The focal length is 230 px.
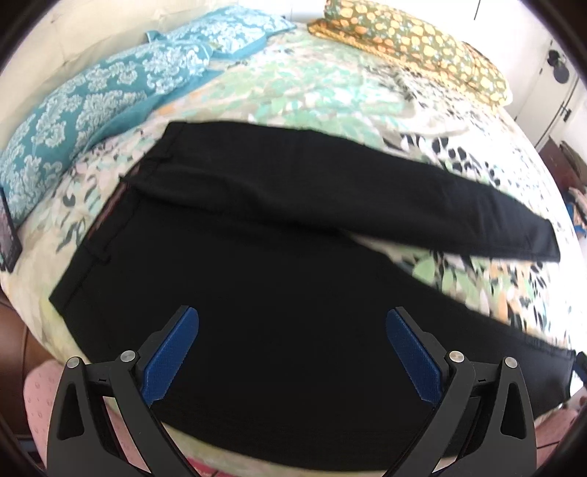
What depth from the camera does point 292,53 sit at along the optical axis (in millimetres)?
546

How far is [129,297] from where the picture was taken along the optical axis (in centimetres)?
16.9

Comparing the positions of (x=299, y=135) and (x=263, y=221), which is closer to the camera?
(x=263, y=221)

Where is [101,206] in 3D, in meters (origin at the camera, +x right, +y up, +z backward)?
(-0.262, 0.047, -0.230)

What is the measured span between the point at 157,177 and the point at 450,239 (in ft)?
1.21

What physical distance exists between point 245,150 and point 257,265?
6.52 inches

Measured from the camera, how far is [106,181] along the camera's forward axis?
0.830ft

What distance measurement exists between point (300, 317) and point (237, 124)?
0.29m

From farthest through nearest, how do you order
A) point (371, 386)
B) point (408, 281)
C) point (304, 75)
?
point (304, 75) > point (408, 281) > point (371, 386)

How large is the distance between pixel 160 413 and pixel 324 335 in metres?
0.16

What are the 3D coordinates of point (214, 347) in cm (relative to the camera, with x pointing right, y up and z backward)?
(-6.1, -8.6, -16.0)

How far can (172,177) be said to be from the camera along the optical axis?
0.753ft

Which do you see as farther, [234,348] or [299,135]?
[299,135]

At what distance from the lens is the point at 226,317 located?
17.3cm

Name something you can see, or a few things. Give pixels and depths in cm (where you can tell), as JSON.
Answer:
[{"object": "orange-flowered pillow", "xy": [415, 40]}, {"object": "bed", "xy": [330, 92], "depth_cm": 40.2}]

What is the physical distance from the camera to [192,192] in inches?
8.59

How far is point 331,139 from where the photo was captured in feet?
1.03

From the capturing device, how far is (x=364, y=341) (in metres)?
0.17
